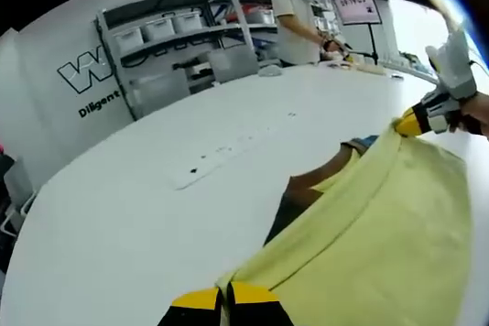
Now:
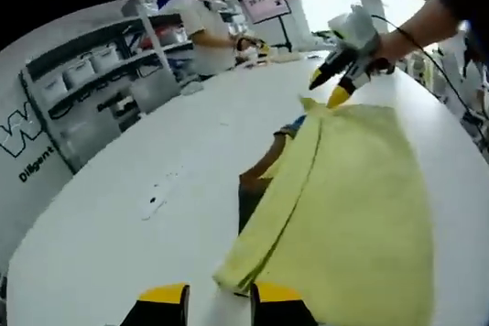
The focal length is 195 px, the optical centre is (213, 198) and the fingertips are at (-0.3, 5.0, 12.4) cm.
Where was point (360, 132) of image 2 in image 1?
[428, 176]
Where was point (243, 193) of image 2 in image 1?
[287, 198]
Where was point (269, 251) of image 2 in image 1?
[290, 275]
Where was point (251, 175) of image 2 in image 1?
[303, 181]
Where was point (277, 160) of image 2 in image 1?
[336, 175]
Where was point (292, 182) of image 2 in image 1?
[343, 207]
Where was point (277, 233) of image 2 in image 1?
[304, 258]
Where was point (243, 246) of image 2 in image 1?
[262, 259]
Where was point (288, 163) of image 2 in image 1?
[347, 183]
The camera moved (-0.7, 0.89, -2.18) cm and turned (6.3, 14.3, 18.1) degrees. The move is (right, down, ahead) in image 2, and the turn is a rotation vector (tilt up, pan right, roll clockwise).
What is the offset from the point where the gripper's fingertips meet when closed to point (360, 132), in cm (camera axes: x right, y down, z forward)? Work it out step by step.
In image 1: (428, 176)
Lens distortion: too large to triangulate
Estimated depth ≈ 20.6 cm
Right of the camera ≈ 20.7 cm
Down from the camera ≈ -9.3 cm
From the fingertips = (right, down, depth) - fingertips = (20.7, -9.3, 20.6) - (-0.3, 5.0, 12.4) = (21.0, -14.3, 8.2) cm
Between the fingers? no
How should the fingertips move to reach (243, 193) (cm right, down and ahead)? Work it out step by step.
In image 1: (287, 198)
Lens distortion: too large to triangulate
Estimated depth ≈ 20.4 cm
Right of the camera = (x - centre x) · depth / focal length = (243 - 213) · 20.4 / 195 = 3.1 cm
Down from the camera = (y - centre y) · depth / focal length = (193 - 198) · 20.4 / 195 = -0.5 cm
From the fingertips = (right, down, depth) - fingertips = (3.1, -0.5, 20.4) - (-0.3, 5.0, 12.4) = (3.4, -5.5, 8.0) cm
Between the fingers? no
